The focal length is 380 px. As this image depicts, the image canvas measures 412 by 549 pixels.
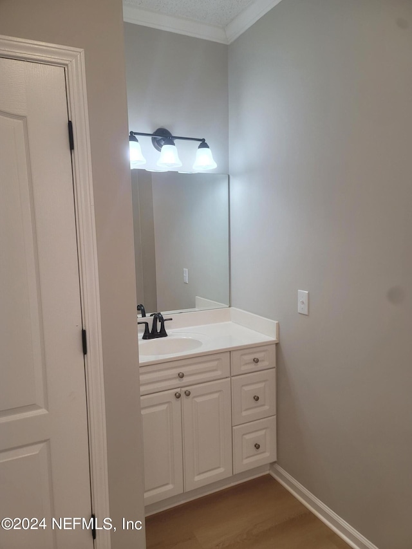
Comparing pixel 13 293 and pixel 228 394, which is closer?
pixel 13 293

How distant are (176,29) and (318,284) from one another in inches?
71.6

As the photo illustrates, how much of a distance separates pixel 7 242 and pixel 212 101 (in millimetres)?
1827

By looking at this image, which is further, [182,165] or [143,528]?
[182,165]

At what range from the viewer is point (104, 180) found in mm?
1361

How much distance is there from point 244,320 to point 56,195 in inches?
63.5

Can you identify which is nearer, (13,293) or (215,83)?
(13,293)

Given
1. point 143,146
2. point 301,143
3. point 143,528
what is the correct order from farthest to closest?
point 143,146, point 301,143, point 143,528

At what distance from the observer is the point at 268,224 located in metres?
2.29

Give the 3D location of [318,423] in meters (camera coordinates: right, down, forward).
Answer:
(0.60, 0.79, 2.00)

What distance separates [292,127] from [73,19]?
46.8 inches

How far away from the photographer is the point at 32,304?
1300 millimetres

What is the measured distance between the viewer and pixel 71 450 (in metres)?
1.40

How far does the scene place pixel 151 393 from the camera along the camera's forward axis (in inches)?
77.4

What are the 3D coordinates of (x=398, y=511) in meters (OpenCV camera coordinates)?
(0.81, 1.00, 1.60)

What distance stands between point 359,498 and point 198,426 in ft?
2.80

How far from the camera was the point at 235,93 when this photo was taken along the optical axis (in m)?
2.53

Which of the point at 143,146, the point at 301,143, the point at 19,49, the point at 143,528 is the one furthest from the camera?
the point at 143,146

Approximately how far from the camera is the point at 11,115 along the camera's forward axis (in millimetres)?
1226

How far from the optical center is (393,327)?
157 centimetres

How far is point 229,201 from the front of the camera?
2.68 metres

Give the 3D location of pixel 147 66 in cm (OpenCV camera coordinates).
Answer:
(-36, -129, 234)

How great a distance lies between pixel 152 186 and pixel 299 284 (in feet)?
3.70
